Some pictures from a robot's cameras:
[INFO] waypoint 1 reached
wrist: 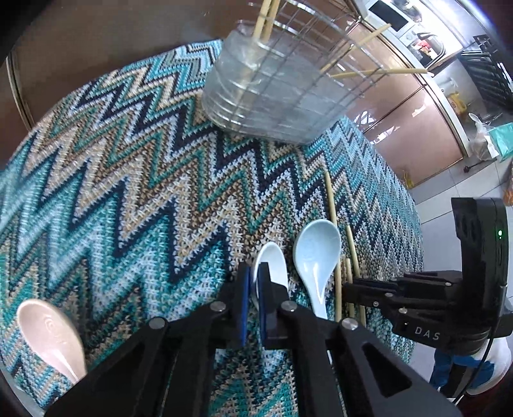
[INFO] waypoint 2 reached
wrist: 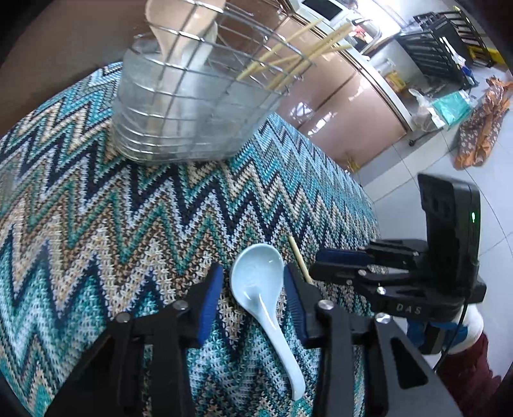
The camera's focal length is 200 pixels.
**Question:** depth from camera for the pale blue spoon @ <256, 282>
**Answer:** 0.140 meters

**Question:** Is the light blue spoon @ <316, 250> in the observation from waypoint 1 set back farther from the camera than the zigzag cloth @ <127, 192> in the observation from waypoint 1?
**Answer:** Yep

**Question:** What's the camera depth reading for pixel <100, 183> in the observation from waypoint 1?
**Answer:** 0.105 meters

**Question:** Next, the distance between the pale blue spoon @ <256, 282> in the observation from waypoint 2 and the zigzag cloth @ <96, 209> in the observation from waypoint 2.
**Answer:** 0.129 meters

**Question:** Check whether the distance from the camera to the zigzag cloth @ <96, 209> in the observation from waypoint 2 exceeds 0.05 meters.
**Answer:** Yep

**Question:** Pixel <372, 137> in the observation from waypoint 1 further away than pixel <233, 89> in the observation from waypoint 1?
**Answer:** Yep

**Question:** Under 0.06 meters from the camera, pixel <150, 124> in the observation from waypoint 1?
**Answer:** Nope

